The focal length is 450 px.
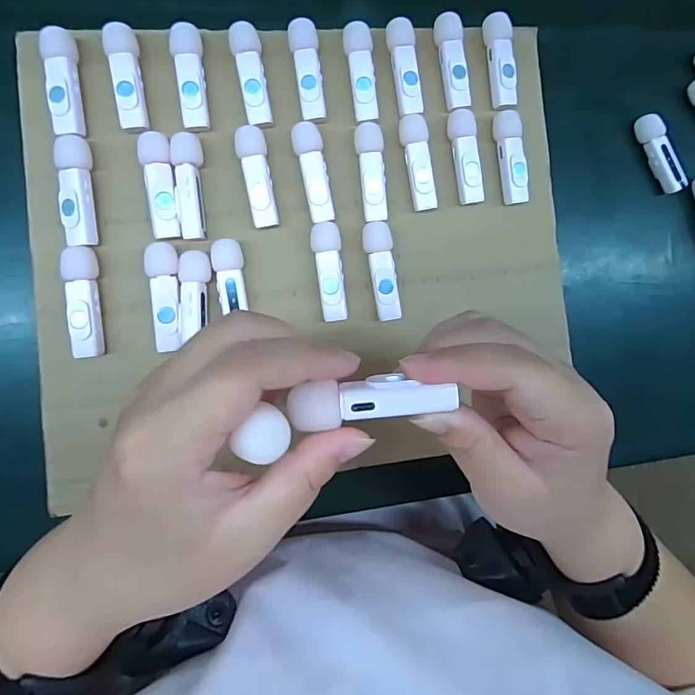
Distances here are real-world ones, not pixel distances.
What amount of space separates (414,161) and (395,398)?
18.3cm

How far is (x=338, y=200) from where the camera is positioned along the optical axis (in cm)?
30.1

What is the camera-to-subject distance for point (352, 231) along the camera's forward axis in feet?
0.992

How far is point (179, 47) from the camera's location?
0.260m

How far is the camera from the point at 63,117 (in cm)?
25.5

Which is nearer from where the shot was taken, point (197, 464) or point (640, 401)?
point (197, 464)

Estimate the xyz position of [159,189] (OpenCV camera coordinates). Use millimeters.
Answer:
(-114, -98, 268)

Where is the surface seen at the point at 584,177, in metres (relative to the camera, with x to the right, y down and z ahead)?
(0.191, -0.139, 0.347)

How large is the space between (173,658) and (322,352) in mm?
162

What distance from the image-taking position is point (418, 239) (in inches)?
12.22

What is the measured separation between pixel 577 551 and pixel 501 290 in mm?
162

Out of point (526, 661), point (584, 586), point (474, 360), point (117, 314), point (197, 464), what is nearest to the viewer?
point (197, 464)

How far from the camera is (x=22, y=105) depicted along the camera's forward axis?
10.37 inches

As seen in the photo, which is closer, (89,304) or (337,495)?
(89,304)

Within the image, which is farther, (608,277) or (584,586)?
(608,277)

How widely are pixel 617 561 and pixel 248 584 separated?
0.621 feet

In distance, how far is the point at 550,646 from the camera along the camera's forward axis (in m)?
0.239

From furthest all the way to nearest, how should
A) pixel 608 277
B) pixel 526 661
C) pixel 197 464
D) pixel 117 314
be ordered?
pixel 608 277 → pixel 117 314 → pixel 526 661 → pixel 197 464

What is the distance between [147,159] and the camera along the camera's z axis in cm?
26.6

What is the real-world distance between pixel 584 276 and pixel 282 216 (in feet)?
0.795

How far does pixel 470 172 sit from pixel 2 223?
1.022ft

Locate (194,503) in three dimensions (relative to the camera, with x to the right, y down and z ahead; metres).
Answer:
(-0.049, 0.048, 0.155)

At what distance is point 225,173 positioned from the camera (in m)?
0.288
